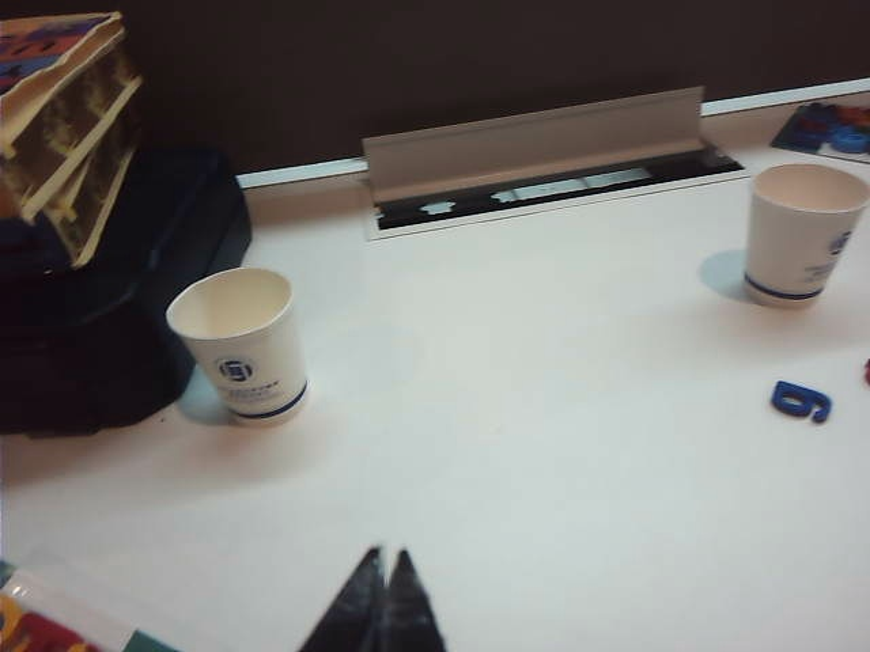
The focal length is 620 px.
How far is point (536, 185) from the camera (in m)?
0.64
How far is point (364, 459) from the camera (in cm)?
37.4
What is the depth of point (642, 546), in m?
0.32
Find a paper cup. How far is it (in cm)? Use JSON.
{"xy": [231, 318], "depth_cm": 40.0}
